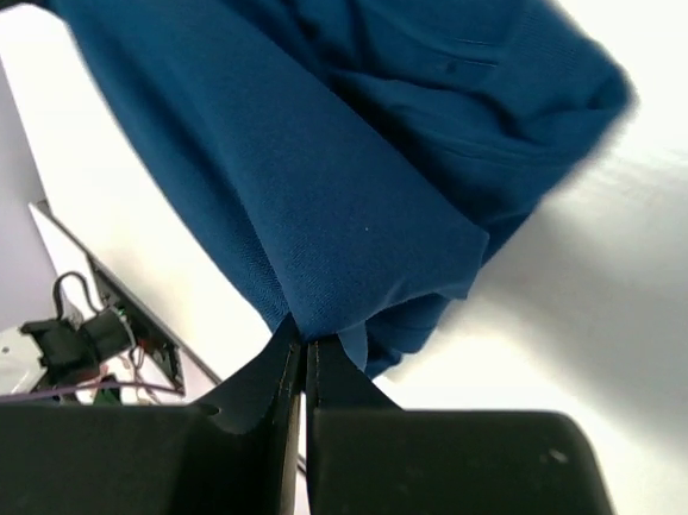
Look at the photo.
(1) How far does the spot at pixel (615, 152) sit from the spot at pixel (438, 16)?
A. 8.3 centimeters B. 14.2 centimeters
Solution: A. 8.3 centimeters
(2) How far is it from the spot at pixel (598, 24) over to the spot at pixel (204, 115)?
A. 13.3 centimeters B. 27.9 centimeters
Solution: A. 13.3 centimeters
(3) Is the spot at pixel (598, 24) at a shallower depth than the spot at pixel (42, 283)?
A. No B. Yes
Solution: B. Yes
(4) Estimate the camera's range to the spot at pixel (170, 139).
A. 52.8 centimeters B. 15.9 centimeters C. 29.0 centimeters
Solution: B. 15.9 centimeters
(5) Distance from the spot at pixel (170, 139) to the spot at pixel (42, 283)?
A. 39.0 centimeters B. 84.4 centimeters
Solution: B. 84.4 centimeters
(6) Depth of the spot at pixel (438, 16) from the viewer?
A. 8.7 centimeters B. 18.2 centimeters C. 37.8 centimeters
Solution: B. 18.2 centimeters
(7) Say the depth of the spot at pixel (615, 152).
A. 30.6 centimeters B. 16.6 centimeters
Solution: B. 16.6 centimeters
